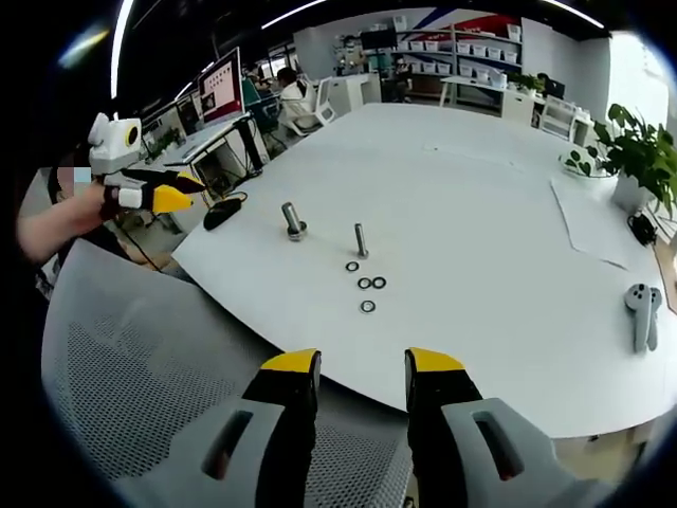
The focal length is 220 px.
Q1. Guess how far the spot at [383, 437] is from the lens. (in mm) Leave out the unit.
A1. 171

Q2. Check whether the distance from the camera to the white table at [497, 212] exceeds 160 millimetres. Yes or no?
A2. Yes.

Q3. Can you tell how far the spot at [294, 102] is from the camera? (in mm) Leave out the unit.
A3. 1921

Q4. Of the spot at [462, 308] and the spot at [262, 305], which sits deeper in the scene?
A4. spot at [262, 305]

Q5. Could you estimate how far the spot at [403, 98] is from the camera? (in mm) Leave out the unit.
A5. 3615

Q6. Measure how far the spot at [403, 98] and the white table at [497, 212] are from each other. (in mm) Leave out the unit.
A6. 4497

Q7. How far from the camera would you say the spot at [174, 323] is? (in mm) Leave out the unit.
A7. 235

